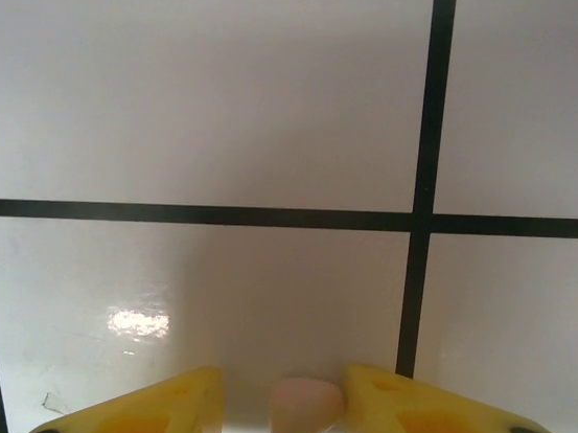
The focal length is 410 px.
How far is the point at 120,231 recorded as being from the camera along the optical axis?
0.087m

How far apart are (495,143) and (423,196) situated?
16mm

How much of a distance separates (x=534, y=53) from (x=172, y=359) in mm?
96

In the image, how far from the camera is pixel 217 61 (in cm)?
7.9

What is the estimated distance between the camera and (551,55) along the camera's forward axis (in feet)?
0.249

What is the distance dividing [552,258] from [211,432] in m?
0.076

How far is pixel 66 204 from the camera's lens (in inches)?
3.42

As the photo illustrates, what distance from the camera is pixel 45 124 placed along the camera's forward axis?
3.28 inches

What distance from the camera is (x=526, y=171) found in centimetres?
8.0

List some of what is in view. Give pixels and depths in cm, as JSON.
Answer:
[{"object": "pink bud", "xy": [306, 406], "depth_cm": 8.8}]

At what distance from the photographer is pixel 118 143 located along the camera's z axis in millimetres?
83

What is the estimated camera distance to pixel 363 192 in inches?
3.26

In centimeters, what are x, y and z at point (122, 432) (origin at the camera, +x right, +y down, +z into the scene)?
(-2.9, 3.7, 6.8)

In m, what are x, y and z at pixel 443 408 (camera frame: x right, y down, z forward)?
(0.026, 0.033, 0.070)

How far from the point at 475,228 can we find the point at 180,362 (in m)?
0.071
